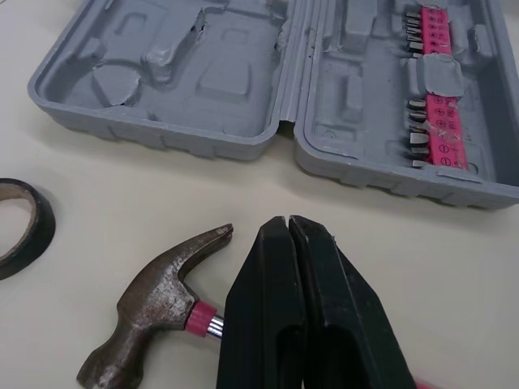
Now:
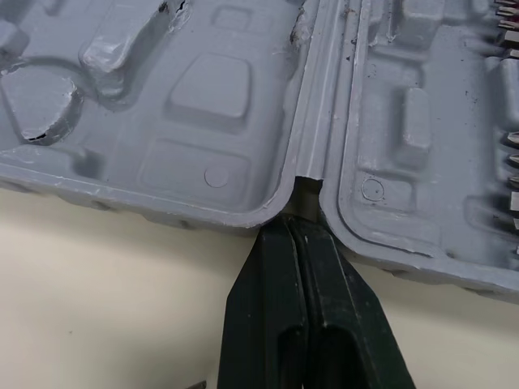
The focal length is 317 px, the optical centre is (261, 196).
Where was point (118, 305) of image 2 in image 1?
[181, 190]
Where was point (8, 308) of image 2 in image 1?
[115, 188]
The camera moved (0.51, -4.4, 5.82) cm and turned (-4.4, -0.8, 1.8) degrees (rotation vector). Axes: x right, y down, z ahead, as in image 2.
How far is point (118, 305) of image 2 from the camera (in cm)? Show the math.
In image 1: (181, 190)
Lens distortion: small
With the camera's turn undone = (181, 190) rotated by (4.4, 0.8, -1.8) degrees = (185, 168)
Parallax in y = 168 - 305 = -137 px
Pixels from centre = 168 - 196 = -28 px
Depth = (focal length * move down - pixels from centre * move ahead) / parallax = (317 * (-4.4) - (-28) * 5.82) / (-137) = (-1394.8 - (-162.96)) / (-137) = -1231.84 / (-137) = 9.0 cm
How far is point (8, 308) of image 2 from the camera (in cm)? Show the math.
In image 1: (115, 188)
Lens distortion: too large to triangulate
Estimated depth ≈ 8.8 cm
